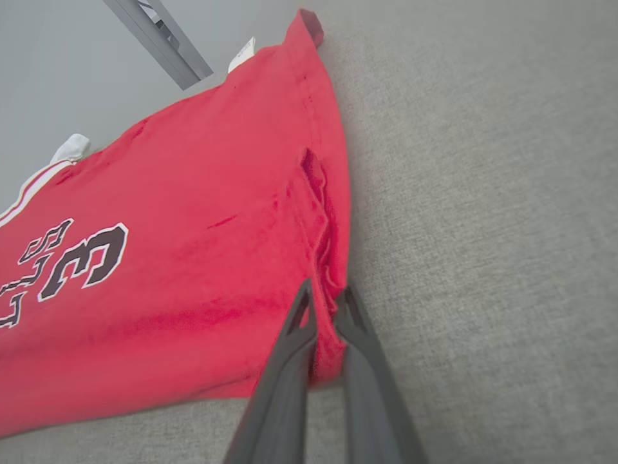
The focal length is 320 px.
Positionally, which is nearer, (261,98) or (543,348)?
(543,348)

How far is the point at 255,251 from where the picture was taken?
131mm

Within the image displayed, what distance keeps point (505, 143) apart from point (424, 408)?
0.10 m

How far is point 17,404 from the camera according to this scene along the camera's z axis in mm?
147

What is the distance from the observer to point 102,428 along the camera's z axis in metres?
0.13

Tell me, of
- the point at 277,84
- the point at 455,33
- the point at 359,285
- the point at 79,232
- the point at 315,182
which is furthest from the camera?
the point at 79,232

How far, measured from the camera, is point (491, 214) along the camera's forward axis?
10.2 cm

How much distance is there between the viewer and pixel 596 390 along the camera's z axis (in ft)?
0.22

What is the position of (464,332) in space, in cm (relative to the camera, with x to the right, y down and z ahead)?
(4.4, 2.8, 8.6)

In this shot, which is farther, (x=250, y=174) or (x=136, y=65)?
(x=136, y=65)

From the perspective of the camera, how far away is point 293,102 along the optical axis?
17.3 cm

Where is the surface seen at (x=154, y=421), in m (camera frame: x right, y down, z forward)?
(-0.059, 0.071, 0.116)

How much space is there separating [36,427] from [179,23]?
59.2cm

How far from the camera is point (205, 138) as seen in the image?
0.678ft

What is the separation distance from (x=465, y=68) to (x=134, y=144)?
23.7 cm

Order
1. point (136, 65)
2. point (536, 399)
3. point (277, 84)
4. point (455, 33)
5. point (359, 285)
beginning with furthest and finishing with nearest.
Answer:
point (136, 65) > point (277, 84) > point (455, 33) > point (359, 285) > point (536, 399)

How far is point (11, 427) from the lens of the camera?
14.8 centimetres

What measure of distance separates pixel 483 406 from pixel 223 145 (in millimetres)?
177

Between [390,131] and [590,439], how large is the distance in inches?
4.84

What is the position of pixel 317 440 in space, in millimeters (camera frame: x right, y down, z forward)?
(2, 61, 88)

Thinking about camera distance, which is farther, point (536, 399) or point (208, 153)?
point (208, 153)

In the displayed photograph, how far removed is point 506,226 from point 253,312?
90 mm

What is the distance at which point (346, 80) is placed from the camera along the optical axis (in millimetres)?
179
